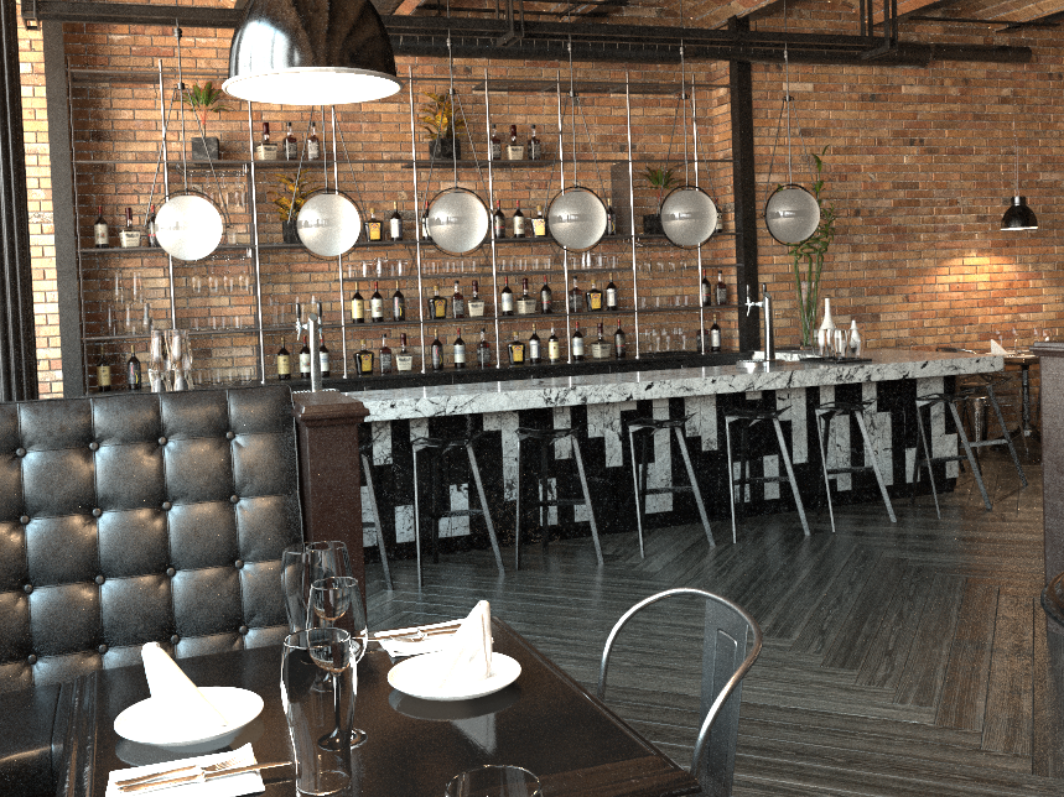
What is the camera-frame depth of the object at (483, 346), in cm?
815.5
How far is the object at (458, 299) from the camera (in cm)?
808.1
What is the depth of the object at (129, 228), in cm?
731.1
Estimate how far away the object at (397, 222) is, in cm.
793.2
